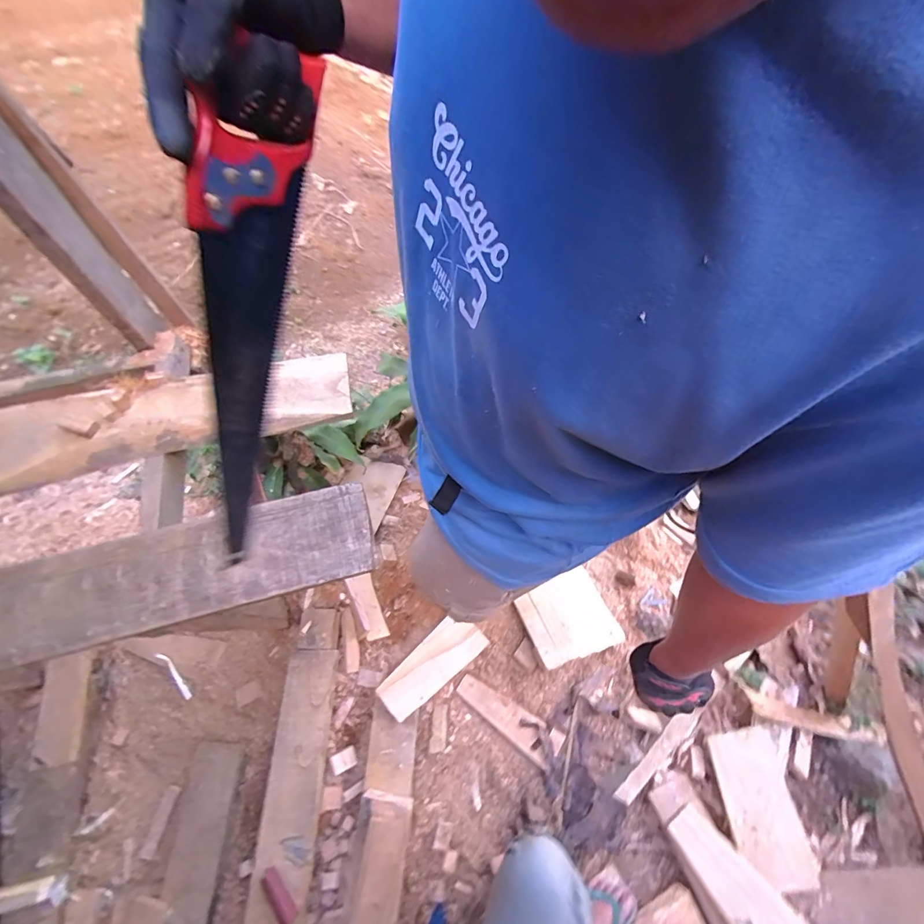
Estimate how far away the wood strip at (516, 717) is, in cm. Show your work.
Edge pixels: (455, 691), (558, 755)
Physical span ≈ 33.5 cm
Apparent span = √((558 − 455)² + (755 − 691)²) = 121 px
Focal length ≈ 420 px
Distance from the camera = focal length × physical span ÷ apparent span = 420 × 33.5 ÷ 121 = 116.3 cm
